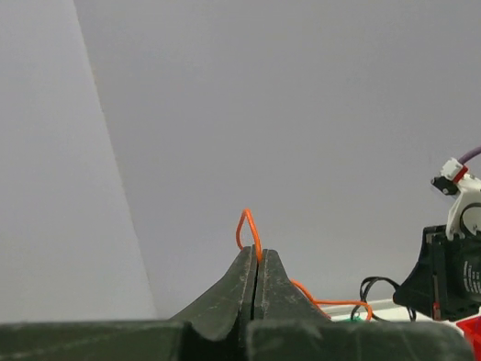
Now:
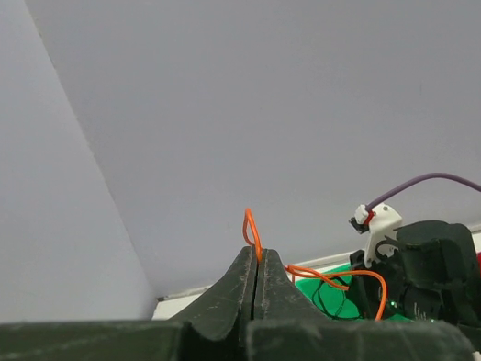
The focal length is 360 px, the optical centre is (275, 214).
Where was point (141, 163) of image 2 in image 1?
[167, 204]
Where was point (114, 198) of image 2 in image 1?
[136, 234]
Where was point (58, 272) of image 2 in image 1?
[87, 304]
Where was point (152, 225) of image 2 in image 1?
[169, 262]
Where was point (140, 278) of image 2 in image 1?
[151, 313]
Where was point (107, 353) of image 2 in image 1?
on the gripper
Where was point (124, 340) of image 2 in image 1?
on the gripper
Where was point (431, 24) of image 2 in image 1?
[442, 106]
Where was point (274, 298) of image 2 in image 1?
on the gripper
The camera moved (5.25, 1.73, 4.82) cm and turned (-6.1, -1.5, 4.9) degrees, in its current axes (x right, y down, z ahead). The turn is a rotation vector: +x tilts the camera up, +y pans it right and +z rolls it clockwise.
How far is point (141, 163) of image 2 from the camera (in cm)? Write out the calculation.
Match in image 1: (167, 204)
Lens distortion: small
Corrected for the turn = (167, 204) rotated by (6.1, 1.5, -4.9) degrees = (174, 175)
Disparity in x = 174 - 141 = 33 px
Pixels from centre = 174 - 275 = -101 px
Depth = (focal length * move right - pixels from centre * move ahead) / disparity = (360 * 5.25 - (-101) * 4.82) / 33 = (1890 - (-486.82)) / 33 = 2376.82 / 33 = 72.0 cm
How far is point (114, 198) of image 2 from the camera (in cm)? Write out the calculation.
Match in image 1: (136, 234)
Lens distortion: small
Corrected for the turn = (136, 234) rotated by (6.1, 1.5, -4.9) degrees = (148, 207)
Disparity in x = 148 - 114 = 34 px
Pixels from centre = 148 - 275 = -127 px
Depth = (focal length * move right - pixels from centre * move ahead) / disparity = (360 * 5.25 - (-127) * 4.82) / 34 = (1890 - (-612.14)) / 34 = 2502.14 / 34 = 73.6 cm
